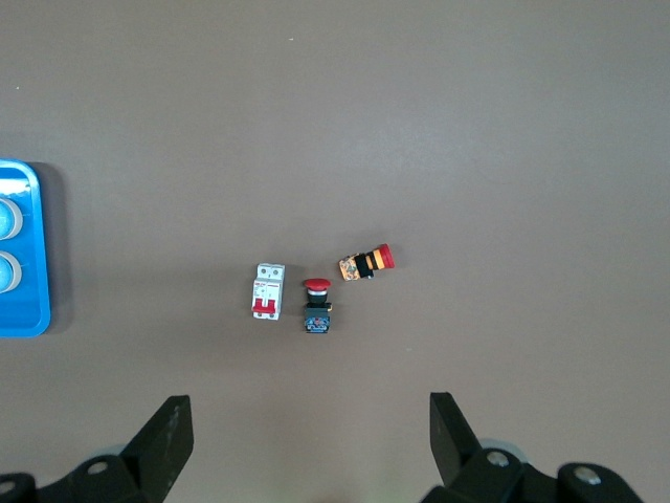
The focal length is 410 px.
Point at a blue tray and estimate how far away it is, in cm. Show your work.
Location: (24, 283)
Edges: (25, 163), (25, 336)
Apparent size = 336 − 163 = 173 px
Real size ≈ 25.6 cm
Distance = focal length × real size ÷ apparent size = 410 × 25.6 ÷ 173 = 60.7 cm
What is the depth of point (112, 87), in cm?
58.6
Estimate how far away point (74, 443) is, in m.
0.659
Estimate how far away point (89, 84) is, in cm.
58.5
